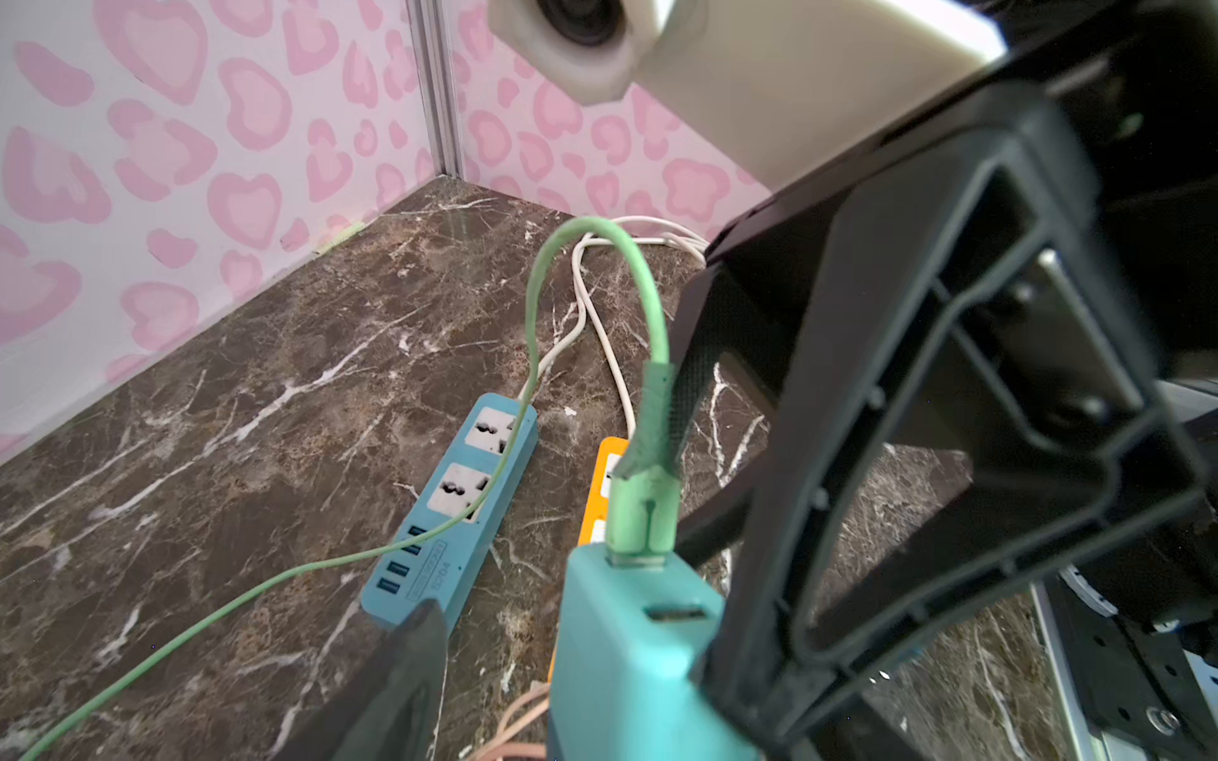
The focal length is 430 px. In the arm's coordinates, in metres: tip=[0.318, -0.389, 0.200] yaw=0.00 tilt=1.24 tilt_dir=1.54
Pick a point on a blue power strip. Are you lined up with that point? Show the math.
Blue power strip: at (433, 569)
Spot straight below the gripper: (564, 735)
Offset right in the image ≈ -0.083 m
Offset up in the image ≈ 0.070 m
Image right, in the arm's axes = (cos(yaw), sin(yaw)) = (cos(0.00), sin(0.00)) = (1.000, 0.000)
Image up, in the arm's axes = (-sin(yaw), cos(yaw)) = (0.000, 1.000)
Move = offset right × image right + offset up × image up = -0.083 × (1.000, 0.000) + 0.070 × (0.000, 1.000) = (-0.083, 0.070) m
Target = tip + move = (0.318, -0.389) + (-0.083, 0.070) = (0.235, -0.319) m
Distance to move = √((-0.083)² + 0.070²) = 0.109 m
Lined up (within 0.02 m)? 0.109 ≥ 0.02, so no
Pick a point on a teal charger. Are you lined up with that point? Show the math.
Teal charger: at (640, 616)
Spot straight below the gripper: (564, 735)
Offset right in the image ≈ 0.005 m
Offset up in the image ≈ -0.007 m (measured in the arm's xy plane; from this camera angle, the point appears above the landing spot)
Image right, in the arm's axes = (cos(yaw), sin(yaw)) = (cos(0.00), sin(0.00)) = (1.000, 0.000)
Image up, in the arm's axes = (-sin(yaw), cos(yaw)) = (0.000, 1.000)
Move = offset right × image right + offset up × image up = 0.005 × (1.000, 0.000) + (-0.007) × (0.000, 1.000) = (0.005, -0.007) m
Target = tip + move = (0.318, -0.389) + (0.005, -0.007) = (0.323, -0.396) m
Distance to move = √(0.005² + (-0.007)²) = 0.009 m
Lined up (within 0.02 m)? 0.009 < 0.02, so yes
